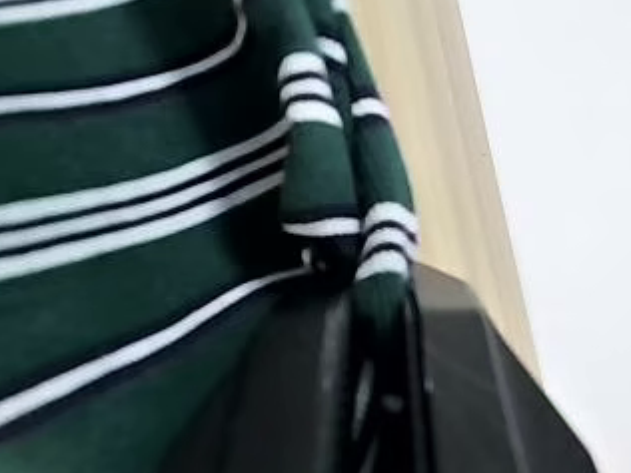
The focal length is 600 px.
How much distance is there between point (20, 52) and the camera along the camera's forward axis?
0.323ft

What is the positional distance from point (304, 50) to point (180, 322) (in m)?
0.046

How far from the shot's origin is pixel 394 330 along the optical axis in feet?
0.246

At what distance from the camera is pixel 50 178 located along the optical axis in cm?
9.3

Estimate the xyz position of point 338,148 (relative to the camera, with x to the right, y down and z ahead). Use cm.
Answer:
(0.3, -1.3, 8.8)

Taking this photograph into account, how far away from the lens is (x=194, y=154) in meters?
0.098

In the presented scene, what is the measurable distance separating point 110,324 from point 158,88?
0.040 metres

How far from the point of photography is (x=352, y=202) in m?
0.086

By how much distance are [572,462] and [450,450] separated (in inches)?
0.50

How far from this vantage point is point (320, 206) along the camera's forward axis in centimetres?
8.5

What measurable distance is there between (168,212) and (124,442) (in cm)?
3.4

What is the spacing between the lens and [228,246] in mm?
94

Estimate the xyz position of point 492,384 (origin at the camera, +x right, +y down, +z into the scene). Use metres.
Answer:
(0.019, 0.016, 0.065)

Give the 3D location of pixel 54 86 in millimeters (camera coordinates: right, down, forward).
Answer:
(-42, -24, 98)

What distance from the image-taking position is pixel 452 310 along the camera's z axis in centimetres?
7.2

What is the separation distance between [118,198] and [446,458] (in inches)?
2.44

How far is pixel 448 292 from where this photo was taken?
2.98 inches

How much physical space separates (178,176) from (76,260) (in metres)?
0.020
